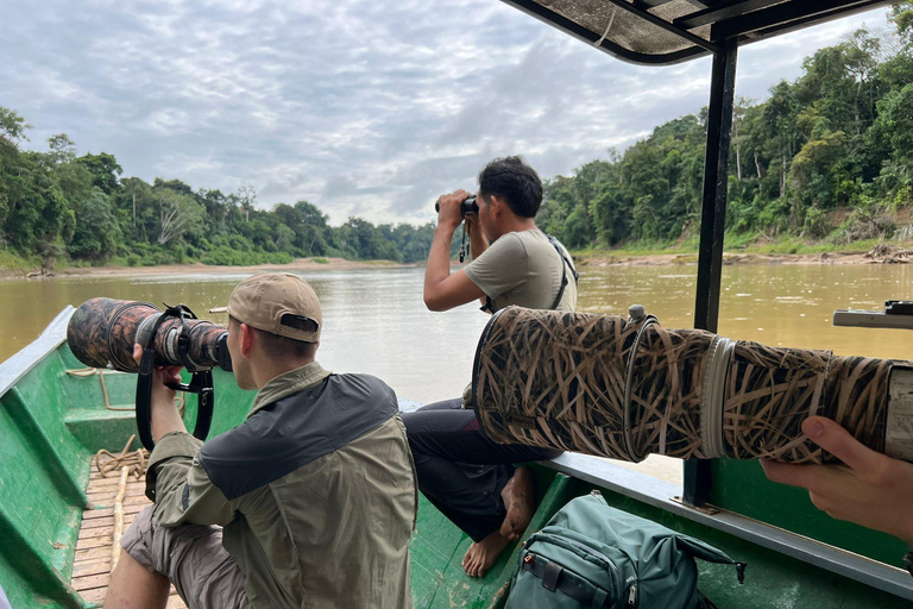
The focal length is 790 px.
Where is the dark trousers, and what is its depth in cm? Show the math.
Pixel: (464, 465)
Edges: (420, 408), (503, 521)
Span in the image = √((503 − 420)² + (521 − 408)²) = 140 px
Physical span ≈ 41.2 cm
Depth = focal length × physical span ÷ span in the image = 790 × 41.2 ÷ 140 = 232.5 cm
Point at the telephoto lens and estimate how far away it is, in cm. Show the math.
Pixel: (137, 326)
Edges: (68, 327), (227, 347)
Span in the image = √((227 − 68)² + (347 − 327)²) = 160 px
Physical span ≈ 40.7 cm
Depth = focal length × physical span ÷ span in the image = 790 × 40.7 ÷ 160 = 201.0 cm
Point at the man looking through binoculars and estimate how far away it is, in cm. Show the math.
Pixel: (496, 289)
Edges: (467, 571), (507, 157)
Span in the image = √((507 − 467)² + (571 − 157)²) = 416 px
Physical span ≈ 122.2 cm
Depth = focal length × physical span ÷ span in the image = 790 × 122.2 ÷ 416 = 232.1 cm
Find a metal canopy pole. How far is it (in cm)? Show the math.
Pixel: (712, 227)
Edges: (694, 502), (730, 38)
Span in the image = √((730 − 694)² + (502 − 38)²) = 465 px
Physical span ≈ 127.2 cm
Depth = focal length × physical span ÷ span in the image = 790 × 127.2 ÷ 465 = 216.1 cm
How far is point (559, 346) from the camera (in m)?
1.361
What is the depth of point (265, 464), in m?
1.566
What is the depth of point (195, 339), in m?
1.938
